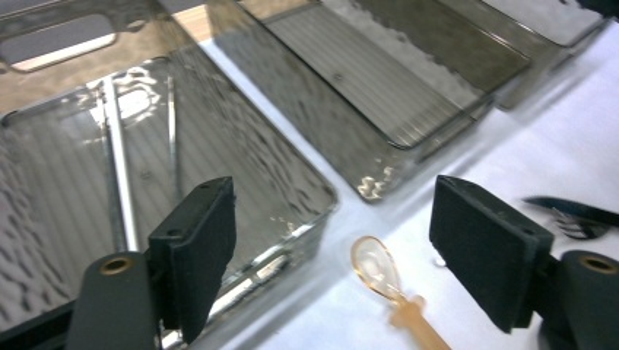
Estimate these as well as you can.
The amber plastic spoon @ <375, 266> has a depth from the camera of 225 mm.
Taking depth into account, the white chopstick @ <120, 181> and the thin metal stick @ <171, 137> are 53 mm apart.
From the viewpoint of this photo, the thin metal stick @ <171, 137> is 268 mm away.
